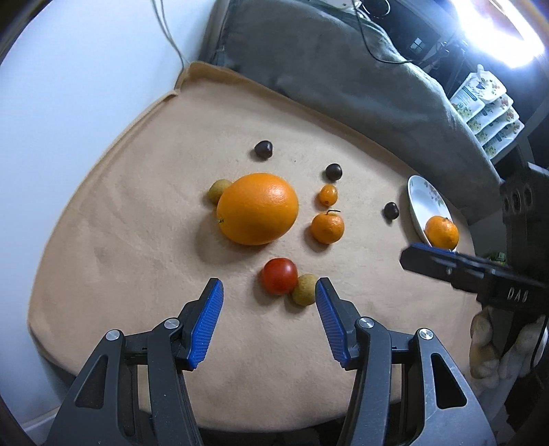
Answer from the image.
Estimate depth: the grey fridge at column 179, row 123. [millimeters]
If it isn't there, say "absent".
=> absent
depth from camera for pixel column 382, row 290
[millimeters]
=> 224 mm
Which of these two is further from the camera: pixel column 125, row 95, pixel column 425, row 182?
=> pixel column 425, row 182
